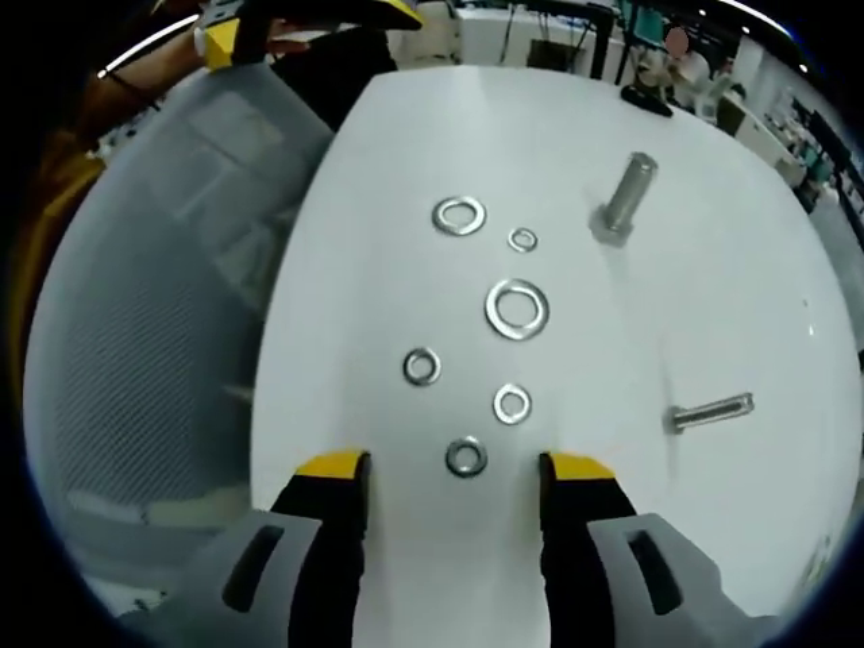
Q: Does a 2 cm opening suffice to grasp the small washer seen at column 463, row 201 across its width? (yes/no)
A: no
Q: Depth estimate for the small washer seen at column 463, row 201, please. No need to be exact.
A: 18 cm
